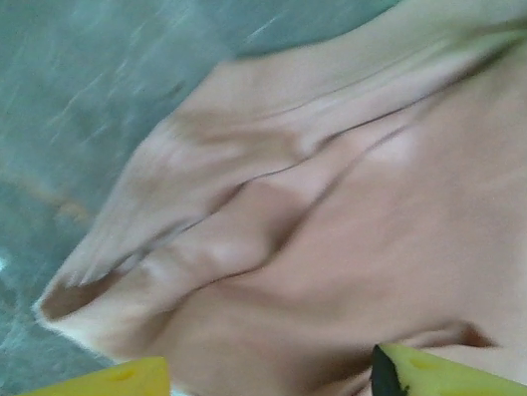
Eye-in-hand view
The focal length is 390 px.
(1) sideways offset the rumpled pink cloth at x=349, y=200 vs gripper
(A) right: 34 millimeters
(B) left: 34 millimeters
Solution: A
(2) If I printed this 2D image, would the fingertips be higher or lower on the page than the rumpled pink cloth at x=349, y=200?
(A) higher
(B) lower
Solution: B
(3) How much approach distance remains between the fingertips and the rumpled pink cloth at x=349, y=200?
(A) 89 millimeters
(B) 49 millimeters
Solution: A
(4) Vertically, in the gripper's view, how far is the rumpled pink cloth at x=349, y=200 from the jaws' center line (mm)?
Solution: Up: 5 millimeters
